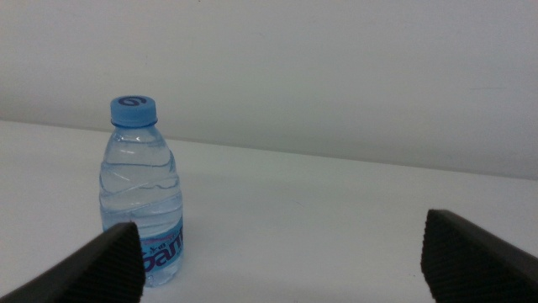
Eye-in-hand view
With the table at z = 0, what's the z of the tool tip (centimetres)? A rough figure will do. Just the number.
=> 18
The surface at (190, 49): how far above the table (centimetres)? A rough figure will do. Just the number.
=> 13
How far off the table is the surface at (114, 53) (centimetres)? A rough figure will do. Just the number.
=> 11
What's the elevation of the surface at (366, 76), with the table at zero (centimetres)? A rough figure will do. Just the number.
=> 12
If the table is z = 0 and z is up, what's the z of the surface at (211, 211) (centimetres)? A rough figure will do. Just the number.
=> 0
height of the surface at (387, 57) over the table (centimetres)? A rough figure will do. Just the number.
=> 15
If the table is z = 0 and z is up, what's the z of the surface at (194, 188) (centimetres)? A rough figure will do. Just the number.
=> 0
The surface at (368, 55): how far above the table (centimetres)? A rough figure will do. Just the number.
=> 15
